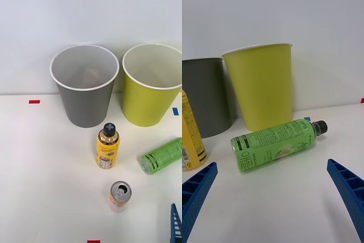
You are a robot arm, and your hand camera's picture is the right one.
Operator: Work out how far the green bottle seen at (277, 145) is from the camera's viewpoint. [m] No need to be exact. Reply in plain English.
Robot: The green bottle seen at (277, 145) sits 0.27 meters from the camera.
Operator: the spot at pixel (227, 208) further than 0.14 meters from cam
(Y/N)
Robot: Y
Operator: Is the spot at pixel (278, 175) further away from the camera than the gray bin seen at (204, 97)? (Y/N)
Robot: N
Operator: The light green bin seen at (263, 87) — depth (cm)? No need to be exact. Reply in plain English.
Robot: The light green bin seen at (263, 87) sits 39 centimeters from the camera.
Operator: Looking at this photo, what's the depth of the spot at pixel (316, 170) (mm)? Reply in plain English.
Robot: Measured from the camera, the spot at pixel (316, 170) is 255 millimeters away.
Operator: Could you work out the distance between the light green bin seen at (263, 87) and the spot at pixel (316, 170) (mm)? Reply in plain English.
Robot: Measured in 3D, the distance from the light green bin seen at (263, 87) to the spot at pixel (316, 170) is 242 millimeters.
